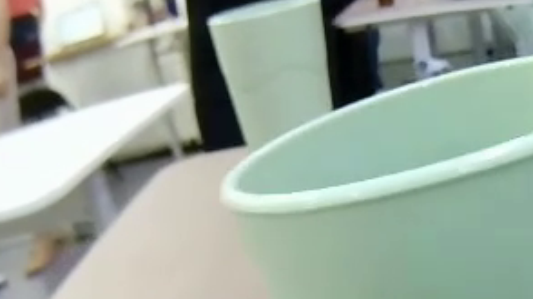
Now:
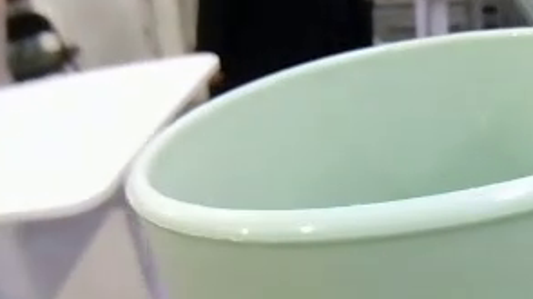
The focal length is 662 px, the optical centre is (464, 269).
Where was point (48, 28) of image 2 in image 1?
[63, 102]
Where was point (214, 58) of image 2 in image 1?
[185, 85]
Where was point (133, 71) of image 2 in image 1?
[111, 105]
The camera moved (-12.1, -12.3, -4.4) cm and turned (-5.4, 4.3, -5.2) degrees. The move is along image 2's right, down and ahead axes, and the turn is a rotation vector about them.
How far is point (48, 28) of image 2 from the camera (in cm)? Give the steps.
Same point in image 1: (63, 102)
Lens distortion: too large to triangulate
Depth by eye ≈ 277.1 cm
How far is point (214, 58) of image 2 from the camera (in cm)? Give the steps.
Same point in image 1: (185, 85)
Lens distortion: too large to triangulate
Depth by eye ≈ 114.1 cm
